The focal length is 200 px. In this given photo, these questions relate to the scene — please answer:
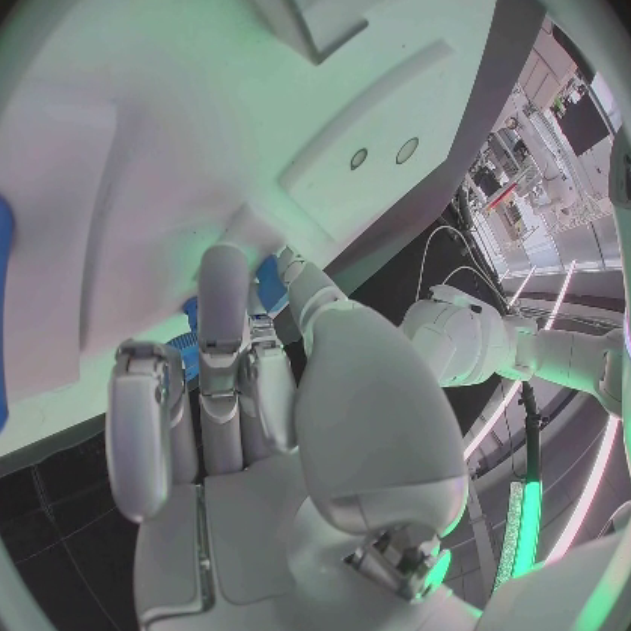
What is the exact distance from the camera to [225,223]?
9.2 centimetres

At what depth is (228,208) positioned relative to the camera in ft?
0.284

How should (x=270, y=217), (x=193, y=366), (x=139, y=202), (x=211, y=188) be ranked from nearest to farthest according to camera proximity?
(x=139, y=202) → (x=211, y=188) → (x=270, y=217) → (x=193, y=366)

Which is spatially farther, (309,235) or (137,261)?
(309,235)

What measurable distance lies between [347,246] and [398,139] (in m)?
0.138

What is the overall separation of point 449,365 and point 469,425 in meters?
1.368

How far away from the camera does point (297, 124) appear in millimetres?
72

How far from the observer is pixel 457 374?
0.691 feet

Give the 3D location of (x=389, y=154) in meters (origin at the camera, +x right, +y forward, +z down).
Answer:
(0.050, 0.118, -0.088)

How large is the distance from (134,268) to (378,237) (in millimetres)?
305

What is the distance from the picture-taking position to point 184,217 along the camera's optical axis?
72mm

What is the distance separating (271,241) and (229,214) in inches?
1.63

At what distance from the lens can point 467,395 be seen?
1.081 m

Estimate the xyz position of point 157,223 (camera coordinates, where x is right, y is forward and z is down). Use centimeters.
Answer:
(-6.2, 6.3, -3.0)

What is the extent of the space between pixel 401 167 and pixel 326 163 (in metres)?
0.089

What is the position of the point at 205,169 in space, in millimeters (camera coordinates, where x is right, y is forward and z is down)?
(-41, 63, -45)

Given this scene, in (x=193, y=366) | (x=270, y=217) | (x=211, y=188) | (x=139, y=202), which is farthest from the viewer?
(x=193, y=366)

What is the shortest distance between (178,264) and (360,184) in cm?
12.3

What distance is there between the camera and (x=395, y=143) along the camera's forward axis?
111mm

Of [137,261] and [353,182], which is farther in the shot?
[353,182]

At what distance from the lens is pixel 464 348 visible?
0.202 m

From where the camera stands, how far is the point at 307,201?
113 mm

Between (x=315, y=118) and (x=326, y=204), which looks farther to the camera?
(x=326, y=204)
